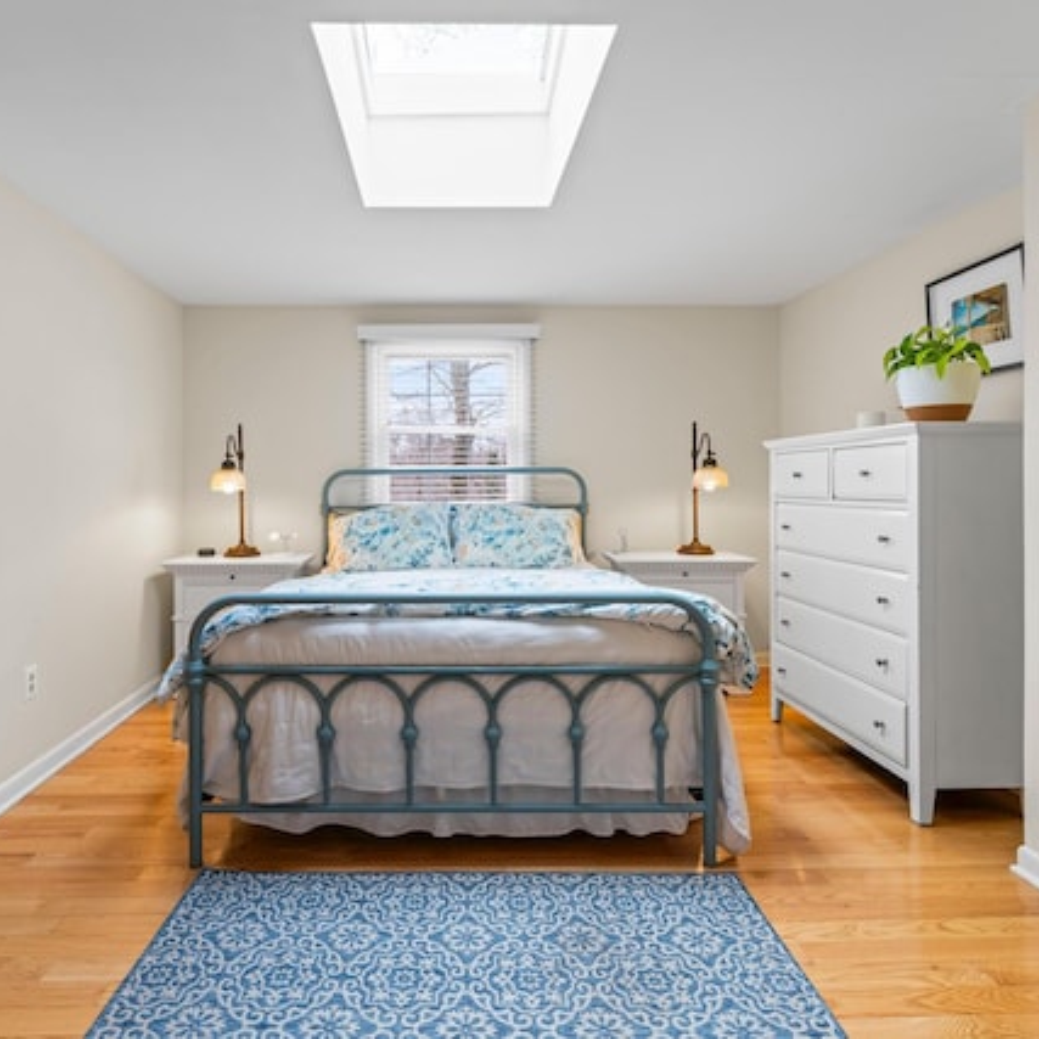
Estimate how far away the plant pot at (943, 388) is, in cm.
265.2
